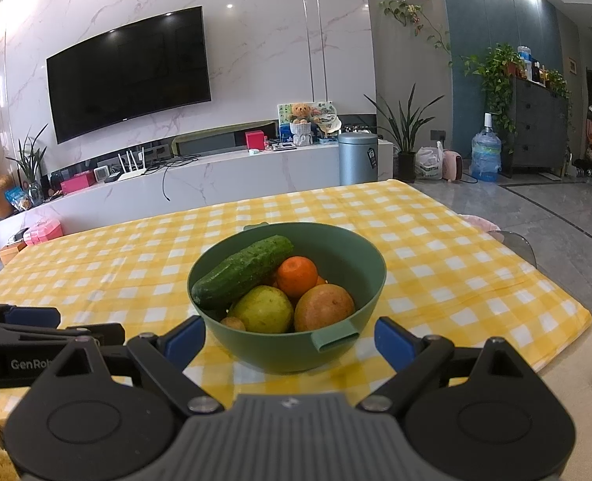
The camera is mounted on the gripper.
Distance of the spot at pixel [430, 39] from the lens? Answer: 1.81m
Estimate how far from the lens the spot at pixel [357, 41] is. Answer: 1.77m
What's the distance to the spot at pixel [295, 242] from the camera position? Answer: 0.37m
